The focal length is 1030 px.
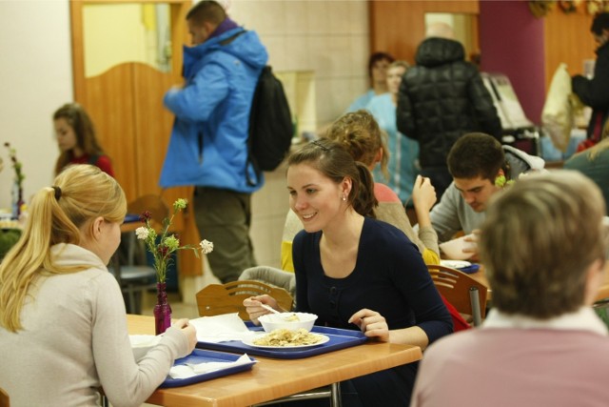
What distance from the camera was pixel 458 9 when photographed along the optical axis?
9.32 m

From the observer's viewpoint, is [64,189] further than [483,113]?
No

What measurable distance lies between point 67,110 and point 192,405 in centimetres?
451

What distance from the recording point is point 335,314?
3.35 m

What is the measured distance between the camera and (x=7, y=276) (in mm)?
2779

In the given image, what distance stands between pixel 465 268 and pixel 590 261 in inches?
111

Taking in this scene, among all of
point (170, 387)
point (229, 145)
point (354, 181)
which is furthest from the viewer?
point (229, 145)

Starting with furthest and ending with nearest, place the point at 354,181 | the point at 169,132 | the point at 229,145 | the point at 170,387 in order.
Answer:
the point at 169,132, the point at 229,145, the point at 354,181, the point at 170,387

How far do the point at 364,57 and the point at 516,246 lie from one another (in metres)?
7.23

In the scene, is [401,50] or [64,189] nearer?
[64,189]

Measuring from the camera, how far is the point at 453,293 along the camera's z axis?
3.85 meters

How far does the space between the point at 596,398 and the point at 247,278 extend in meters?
2.42

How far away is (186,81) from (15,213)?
4.58 ft

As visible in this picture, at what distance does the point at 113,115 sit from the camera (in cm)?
744

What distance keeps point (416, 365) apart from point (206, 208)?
136 inches

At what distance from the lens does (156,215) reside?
6.46m

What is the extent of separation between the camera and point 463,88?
7102mm

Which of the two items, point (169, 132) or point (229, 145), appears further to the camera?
point (169, 132)

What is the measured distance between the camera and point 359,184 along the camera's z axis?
3473 millimetres

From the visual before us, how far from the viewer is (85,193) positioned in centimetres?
285

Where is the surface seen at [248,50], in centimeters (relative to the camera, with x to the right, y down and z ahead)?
(-36, -97, 654)

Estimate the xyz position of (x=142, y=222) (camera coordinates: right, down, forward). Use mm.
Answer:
(-999, 117, 6312)

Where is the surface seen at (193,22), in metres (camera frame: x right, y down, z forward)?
(-0.70, -1.15, 6.50)
